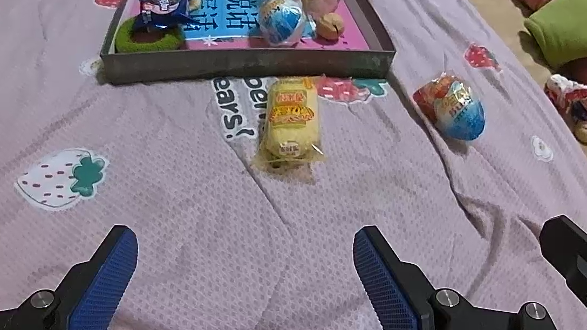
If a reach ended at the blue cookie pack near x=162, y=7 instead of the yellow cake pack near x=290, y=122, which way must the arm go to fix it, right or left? Right.
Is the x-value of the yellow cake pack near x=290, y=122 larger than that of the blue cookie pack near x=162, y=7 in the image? Yes.
